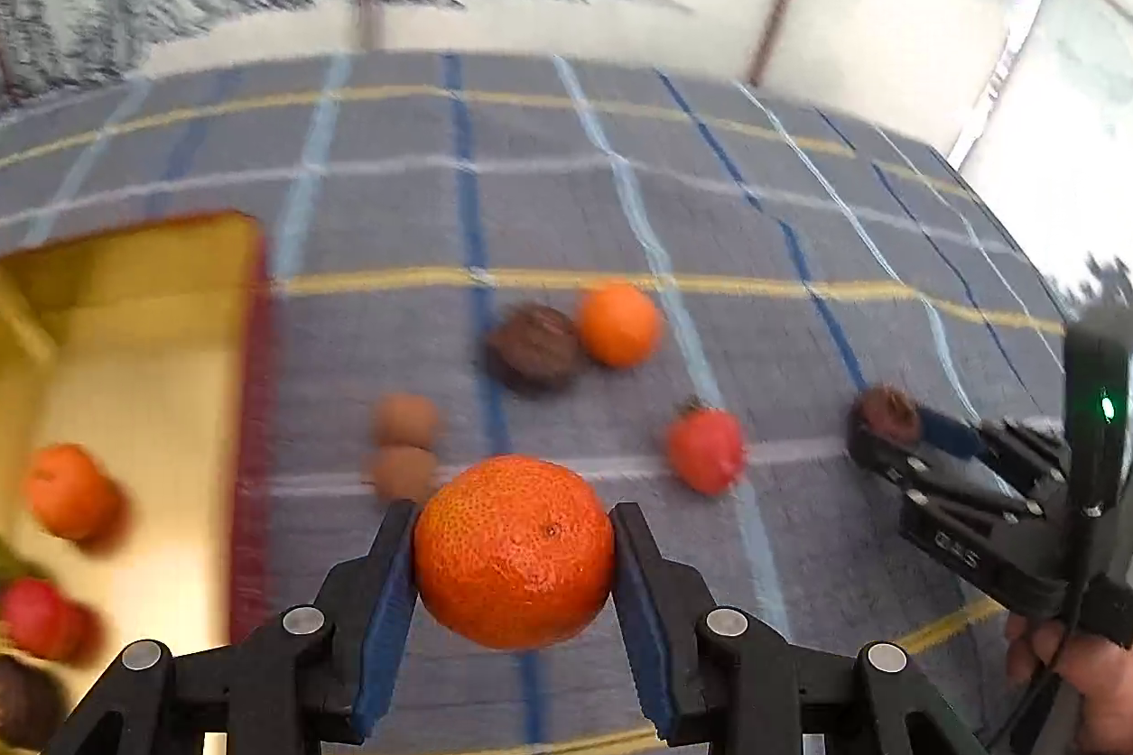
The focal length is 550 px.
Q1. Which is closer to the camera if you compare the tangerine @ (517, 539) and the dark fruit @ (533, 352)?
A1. The tangerine, by the look of it.

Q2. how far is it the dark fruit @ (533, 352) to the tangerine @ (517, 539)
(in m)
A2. Close to 0.140 metres.

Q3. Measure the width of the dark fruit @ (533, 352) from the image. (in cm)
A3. Best guess: 4.1 centimetres.

